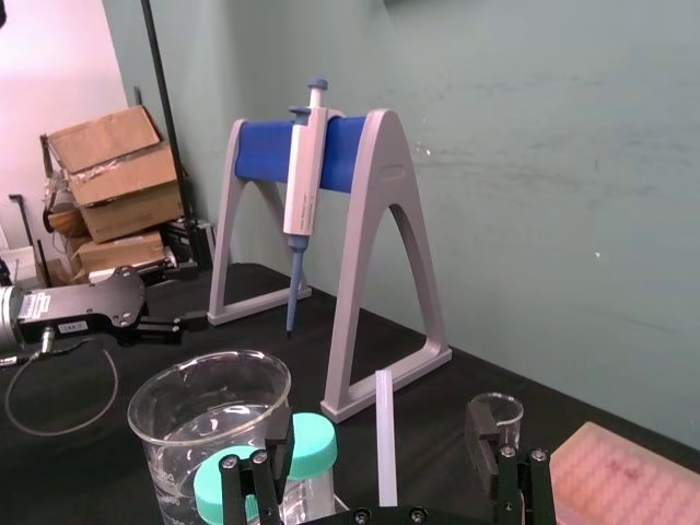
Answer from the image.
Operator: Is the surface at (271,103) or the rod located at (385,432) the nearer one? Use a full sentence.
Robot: Between the rod located at (385,432) and the surface at (271,103), the nearer to the camera turns out to be the rod located at (385,432).
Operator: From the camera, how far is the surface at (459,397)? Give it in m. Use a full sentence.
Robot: From the lens, the surface at (459,397) is about 0.425 metres away.
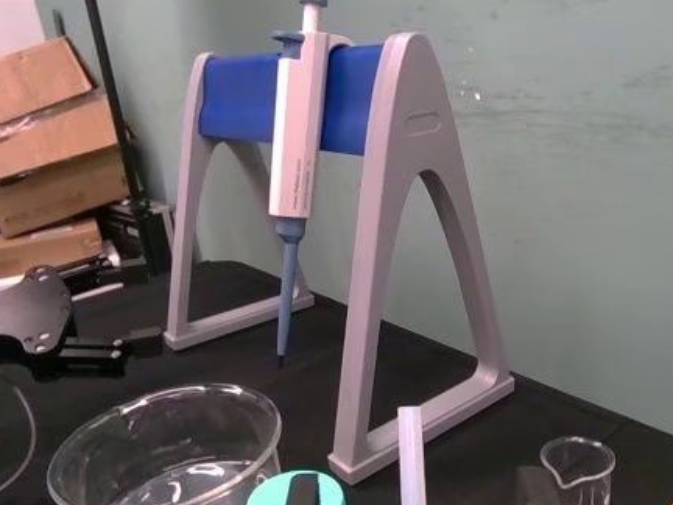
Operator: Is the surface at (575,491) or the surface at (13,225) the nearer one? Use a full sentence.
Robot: Between the surface at (13,225) and the surface at (575,491), the nearer to the camera turns out to be the surface at (575,491).
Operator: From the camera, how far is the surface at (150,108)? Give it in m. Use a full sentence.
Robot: From the lens, the surface at (150,108) is about 1.724 metres away.
